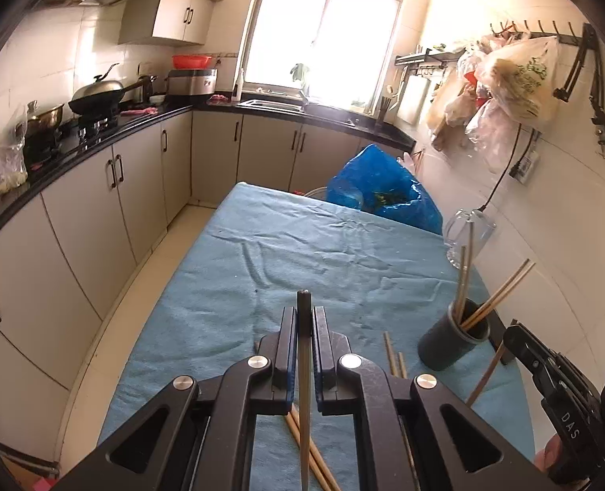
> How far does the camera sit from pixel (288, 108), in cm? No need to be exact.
About 145 cm.
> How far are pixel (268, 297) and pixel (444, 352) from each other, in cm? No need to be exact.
Just about 28 cm.
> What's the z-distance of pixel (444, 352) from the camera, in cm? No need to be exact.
About 29 cm.
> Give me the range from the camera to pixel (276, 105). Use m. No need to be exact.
I'd say 1.48 m.
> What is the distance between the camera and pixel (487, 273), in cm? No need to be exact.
About 63 cm from the camera.
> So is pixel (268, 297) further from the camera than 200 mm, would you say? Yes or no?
Yes
